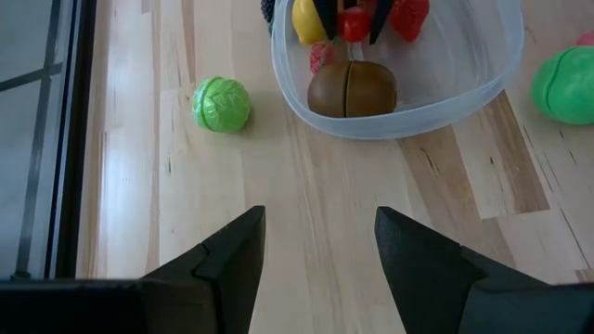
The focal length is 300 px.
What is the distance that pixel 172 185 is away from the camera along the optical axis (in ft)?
0.926

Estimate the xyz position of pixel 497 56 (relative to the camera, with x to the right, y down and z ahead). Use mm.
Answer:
(157, -90, 235)

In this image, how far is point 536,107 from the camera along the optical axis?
0.710ft

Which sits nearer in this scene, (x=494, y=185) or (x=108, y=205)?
(x=494, y=185)

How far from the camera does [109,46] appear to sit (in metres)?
0.363

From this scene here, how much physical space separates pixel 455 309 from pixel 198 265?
5.5 centimetres

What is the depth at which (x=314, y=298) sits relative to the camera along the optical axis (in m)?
0.220

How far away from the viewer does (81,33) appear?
0.370 metres

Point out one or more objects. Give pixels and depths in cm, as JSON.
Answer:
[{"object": "larger green fruit", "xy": [563, 85], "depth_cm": 18.6}, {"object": "green cabbage", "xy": [221, 105], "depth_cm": 25.2}]

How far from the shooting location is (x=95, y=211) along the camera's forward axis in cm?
29.8

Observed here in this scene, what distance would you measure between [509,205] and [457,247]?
16.5 cm

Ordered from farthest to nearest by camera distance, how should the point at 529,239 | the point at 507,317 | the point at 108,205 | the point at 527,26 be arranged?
1. the point at 108,205
2. the point at 527,26
3. the point at 529,239
4. the point at 507,317

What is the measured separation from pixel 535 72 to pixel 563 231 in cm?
11.8

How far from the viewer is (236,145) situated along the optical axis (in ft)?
0.905

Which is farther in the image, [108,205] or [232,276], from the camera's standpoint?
[108,205]

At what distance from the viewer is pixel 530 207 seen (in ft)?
0.656

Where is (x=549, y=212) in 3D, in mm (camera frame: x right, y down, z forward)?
(165, 28, 196)

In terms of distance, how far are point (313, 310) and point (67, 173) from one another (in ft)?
0.942
